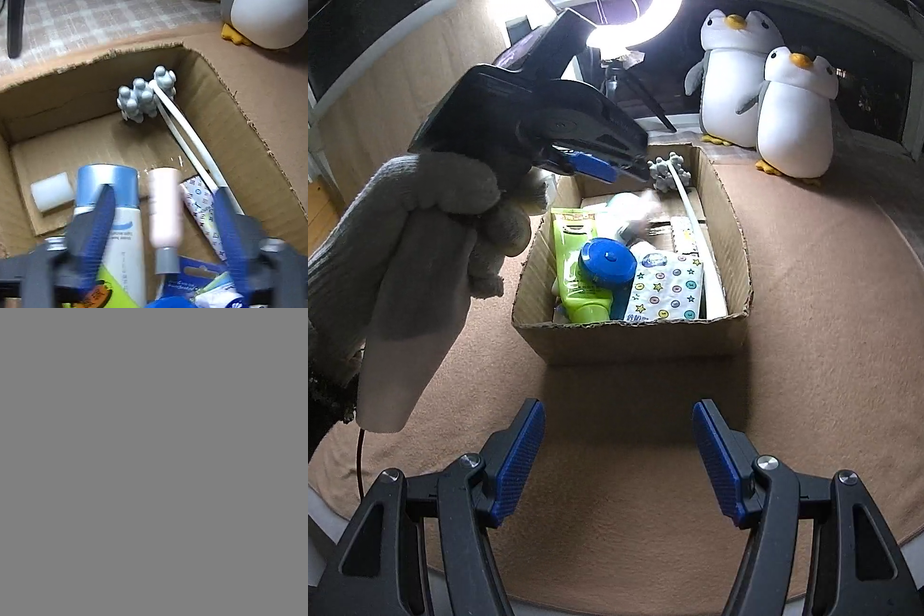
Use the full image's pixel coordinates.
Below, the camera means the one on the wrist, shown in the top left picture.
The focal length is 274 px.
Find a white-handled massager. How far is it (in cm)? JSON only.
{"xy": [149, 94], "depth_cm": 19.8}
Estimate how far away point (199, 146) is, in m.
0.18
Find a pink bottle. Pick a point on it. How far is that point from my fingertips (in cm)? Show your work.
Where the fingertips would meet: pixel (164, 191), depth ≈ 13.1 cm
Pink bottle: pixel (165, 208), depth ≈ 18.2 cm
Forward = object depth - fingertip depth = 18.2 - 13.1 = 5.1 cm
Right of the fingertips ≈ 0.1 cm
Down from the fingertips ≈ 2.6 cm
Total distance = √(forward² + right² + down²) = √(5.1² + 0.1² + 2.6²) = 5.7 cm
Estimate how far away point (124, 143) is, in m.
0.23
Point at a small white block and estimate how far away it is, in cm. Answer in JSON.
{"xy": [51, 190], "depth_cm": 17.7}
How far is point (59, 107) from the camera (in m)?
0.20
